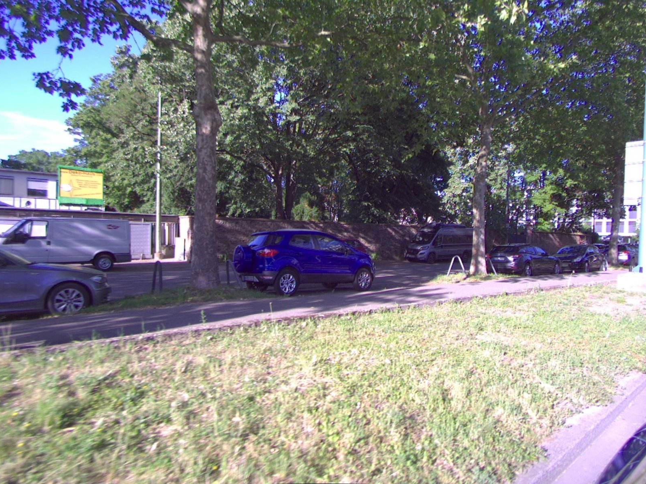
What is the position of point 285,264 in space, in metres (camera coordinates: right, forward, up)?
(-0.91, 9.73, -0.52)

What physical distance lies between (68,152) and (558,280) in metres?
38.1

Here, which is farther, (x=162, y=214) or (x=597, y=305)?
(x=162, y=214)

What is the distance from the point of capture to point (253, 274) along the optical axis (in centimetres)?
997

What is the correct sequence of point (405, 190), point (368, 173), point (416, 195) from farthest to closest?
point (416, 195) > point (405, 190) > point (368, 173)

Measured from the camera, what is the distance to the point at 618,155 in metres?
23.7

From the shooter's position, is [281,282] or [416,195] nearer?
[281,282]

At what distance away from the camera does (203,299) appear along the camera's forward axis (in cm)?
791

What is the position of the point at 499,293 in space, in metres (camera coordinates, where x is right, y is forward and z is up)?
(3.84, 8.74, -1.07)

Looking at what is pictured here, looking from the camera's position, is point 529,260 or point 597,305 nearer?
point 597,305

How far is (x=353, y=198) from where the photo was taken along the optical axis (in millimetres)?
28358

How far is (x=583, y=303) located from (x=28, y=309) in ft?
33.7

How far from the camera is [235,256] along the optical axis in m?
10.1

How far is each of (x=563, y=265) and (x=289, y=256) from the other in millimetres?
14402

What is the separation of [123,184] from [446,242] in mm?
27909

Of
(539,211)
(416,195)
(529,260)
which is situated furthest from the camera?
(539,211)

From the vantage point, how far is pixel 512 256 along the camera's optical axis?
679 inches

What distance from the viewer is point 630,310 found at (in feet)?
25.6

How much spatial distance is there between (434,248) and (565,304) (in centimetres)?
1909

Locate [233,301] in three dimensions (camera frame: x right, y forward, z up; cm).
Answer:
(-174, 778, -112)

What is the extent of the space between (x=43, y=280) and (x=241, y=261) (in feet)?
13.4

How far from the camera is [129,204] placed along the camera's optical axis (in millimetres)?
37029

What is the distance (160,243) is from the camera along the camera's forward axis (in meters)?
20.8
